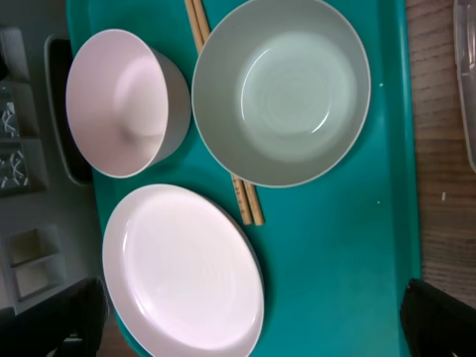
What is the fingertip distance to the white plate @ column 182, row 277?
The separation between the fingertips and the white plate @ column 182, row 277 measures 244 millimetres.

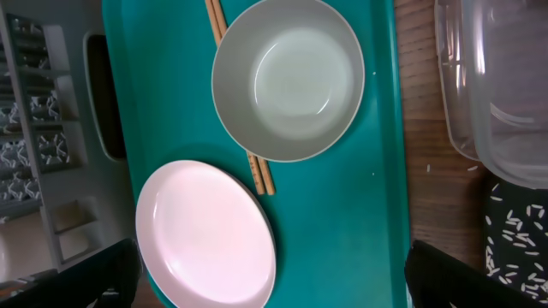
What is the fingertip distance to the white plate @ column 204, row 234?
The separation between the fingertips and the white plate @ column 204, row 234 measures 243 millimetres.

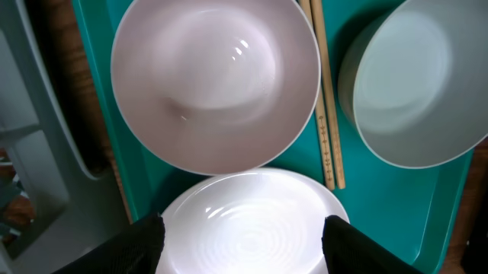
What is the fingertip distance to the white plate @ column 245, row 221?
The separation between the fingertips and the white plate @ column 245, row 221 measures 146 millimetres.

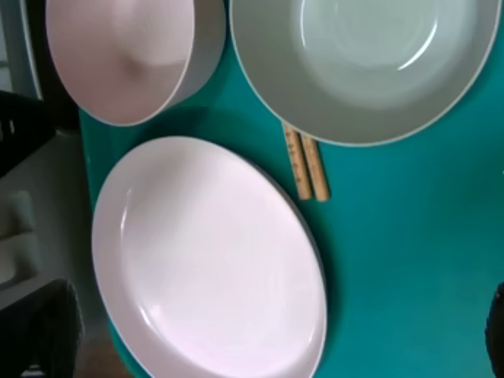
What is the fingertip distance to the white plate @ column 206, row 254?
The separation between the fingertips and the white plate @ column 206, row 254 measures 236 millimetres.

